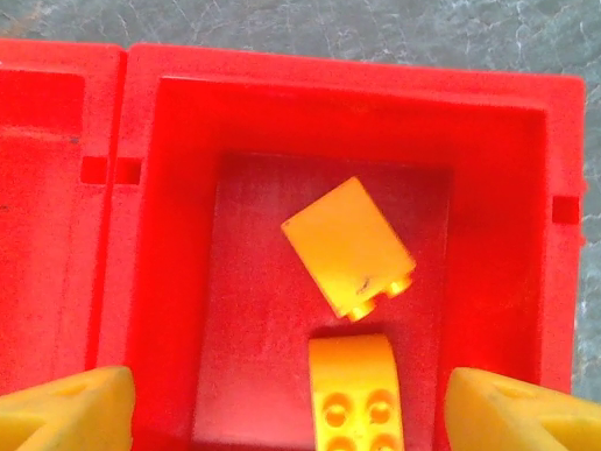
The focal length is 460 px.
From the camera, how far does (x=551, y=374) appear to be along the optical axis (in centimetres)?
11.2

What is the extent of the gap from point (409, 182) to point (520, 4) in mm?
93

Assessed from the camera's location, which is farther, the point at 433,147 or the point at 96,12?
the point at 96,12

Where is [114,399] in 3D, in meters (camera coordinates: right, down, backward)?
(-0.034, 0.032, -0.083)

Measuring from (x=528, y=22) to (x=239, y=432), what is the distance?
0.21 metres

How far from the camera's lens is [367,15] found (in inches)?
7.81

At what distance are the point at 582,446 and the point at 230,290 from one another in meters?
0.14

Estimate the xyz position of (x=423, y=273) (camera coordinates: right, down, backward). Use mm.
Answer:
(51, 20, -190)

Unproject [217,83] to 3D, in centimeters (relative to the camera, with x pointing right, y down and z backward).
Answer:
(-2.2, -3.7, -11.8)

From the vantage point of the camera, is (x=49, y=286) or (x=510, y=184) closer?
(x=510, y=184)

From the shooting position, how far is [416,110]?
123 millimetres

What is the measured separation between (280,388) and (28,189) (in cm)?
13.9

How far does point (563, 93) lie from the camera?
0.380 ft

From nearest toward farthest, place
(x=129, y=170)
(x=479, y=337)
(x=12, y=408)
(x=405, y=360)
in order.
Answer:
(x=12, y=408), (x=129, y=170), (x=479, y=337), (x=405, y=360)

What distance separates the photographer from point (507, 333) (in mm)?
130

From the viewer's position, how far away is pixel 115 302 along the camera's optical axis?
0.11 metres

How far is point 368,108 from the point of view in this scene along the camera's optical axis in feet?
0.42

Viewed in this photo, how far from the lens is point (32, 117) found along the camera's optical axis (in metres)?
0.17

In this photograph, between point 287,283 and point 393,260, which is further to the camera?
point 287,283

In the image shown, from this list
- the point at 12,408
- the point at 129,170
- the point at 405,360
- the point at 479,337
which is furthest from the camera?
the point at 405,360

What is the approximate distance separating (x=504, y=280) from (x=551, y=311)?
2.2cm

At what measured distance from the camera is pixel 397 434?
165 mm

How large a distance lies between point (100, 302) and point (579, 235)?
12.1cm
